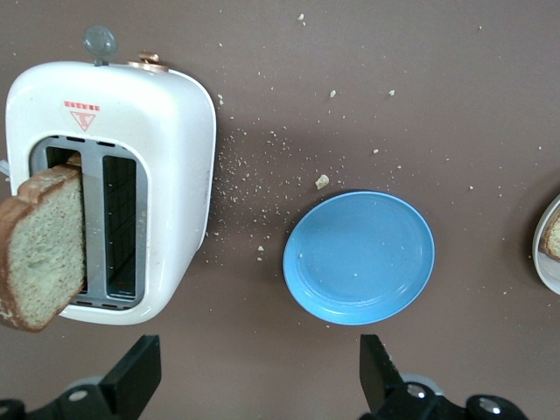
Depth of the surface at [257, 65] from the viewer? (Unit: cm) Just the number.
38

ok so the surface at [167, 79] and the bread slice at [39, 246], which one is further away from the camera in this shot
surface at [167, 79]

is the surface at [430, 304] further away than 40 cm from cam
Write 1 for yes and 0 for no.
1

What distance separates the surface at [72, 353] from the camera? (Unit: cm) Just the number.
52

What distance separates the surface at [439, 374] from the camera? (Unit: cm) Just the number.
55

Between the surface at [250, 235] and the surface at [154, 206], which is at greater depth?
surface at [250, 235]

